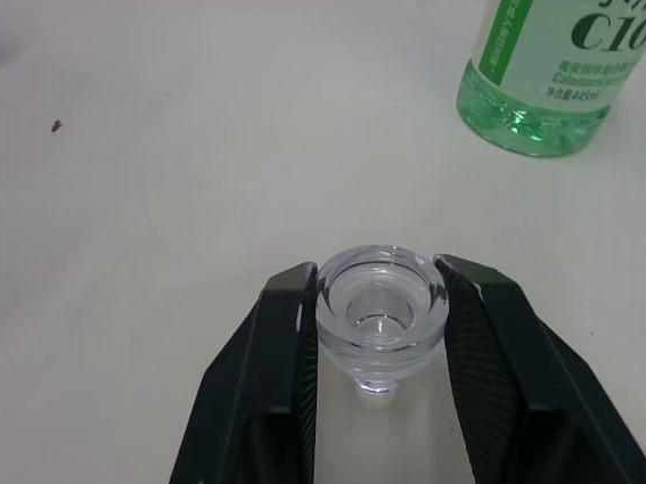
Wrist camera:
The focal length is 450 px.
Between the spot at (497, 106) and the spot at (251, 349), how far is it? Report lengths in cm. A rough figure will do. Roughly 15 cm
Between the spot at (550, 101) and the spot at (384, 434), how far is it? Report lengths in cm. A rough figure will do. Roughly 14 cm
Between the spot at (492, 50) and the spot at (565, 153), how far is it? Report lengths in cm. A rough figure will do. Roughly 5 cm
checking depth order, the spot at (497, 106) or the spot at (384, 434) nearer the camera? The spot at (384, 434)
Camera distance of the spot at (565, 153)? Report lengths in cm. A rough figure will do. Roughly 18 cm
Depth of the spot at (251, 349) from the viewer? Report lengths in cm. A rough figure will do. Roughly 7 cm
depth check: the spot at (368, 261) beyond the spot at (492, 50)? No
